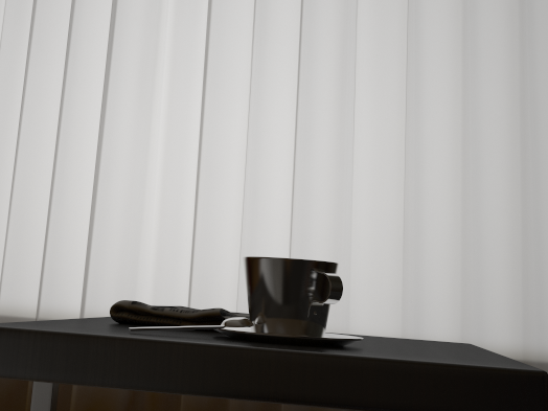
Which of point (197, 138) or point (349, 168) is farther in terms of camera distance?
point (197, 138)

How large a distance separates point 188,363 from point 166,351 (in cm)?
2

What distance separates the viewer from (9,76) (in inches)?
83.5

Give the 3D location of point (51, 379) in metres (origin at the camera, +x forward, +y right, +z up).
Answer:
(0.83, -0.20, -0.15)

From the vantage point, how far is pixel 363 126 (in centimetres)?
194

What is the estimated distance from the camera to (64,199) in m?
2.04

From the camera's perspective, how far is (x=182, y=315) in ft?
3.48

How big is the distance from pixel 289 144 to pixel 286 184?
8 cm

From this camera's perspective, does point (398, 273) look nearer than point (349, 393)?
No

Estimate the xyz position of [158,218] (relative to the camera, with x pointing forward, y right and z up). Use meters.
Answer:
(2.02, -0.25, -0.03)

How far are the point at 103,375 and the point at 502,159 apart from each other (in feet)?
3.99

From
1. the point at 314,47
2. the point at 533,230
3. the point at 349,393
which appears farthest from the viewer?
the point at 314,47

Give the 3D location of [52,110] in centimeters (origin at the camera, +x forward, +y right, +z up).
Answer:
(210, -51, 22)

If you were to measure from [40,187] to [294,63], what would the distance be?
0.64m

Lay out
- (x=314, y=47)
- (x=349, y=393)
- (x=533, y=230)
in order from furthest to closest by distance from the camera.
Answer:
(x=314, y=47)
(x=533, y=230)
(x=349, y=393)

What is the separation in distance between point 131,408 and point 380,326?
1.80 ft

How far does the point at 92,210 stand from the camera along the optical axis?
6.56 feet

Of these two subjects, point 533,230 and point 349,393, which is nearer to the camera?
point 349,393

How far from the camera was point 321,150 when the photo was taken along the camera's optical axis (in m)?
1.92

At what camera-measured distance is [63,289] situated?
203 cm

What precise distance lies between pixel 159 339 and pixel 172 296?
3.79 feet

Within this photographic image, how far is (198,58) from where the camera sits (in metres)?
2.03

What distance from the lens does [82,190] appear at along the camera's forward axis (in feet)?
6.77
